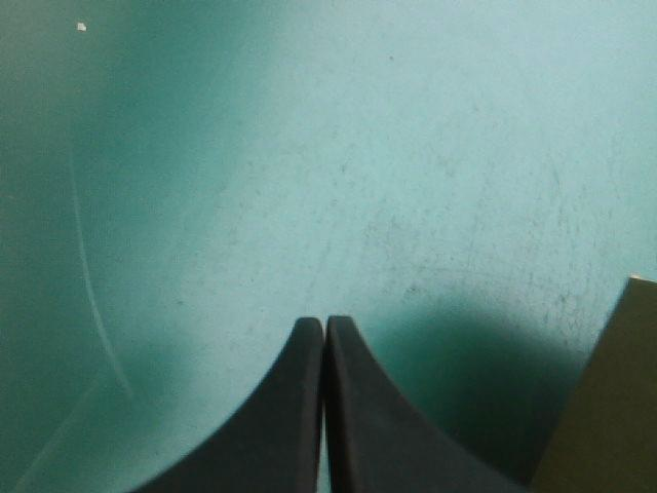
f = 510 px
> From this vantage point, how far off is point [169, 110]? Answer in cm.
26.8 cm
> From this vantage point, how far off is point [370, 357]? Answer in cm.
9.4 cm
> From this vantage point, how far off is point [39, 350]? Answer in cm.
21.9 cm
